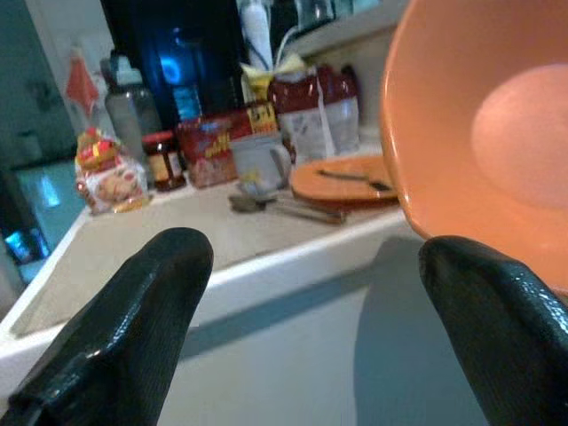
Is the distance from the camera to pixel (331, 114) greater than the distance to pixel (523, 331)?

yes

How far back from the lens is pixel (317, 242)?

36.0 cm

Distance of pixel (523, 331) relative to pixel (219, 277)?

29.0 cm

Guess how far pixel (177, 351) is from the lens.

8.2 cm

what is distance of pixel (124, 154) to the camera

62.3 cm

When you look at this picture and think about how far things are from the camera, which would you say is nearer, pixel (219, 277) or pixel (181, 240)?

pixel (181, 240)

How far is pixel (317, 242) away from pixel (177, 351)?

28.3 cm

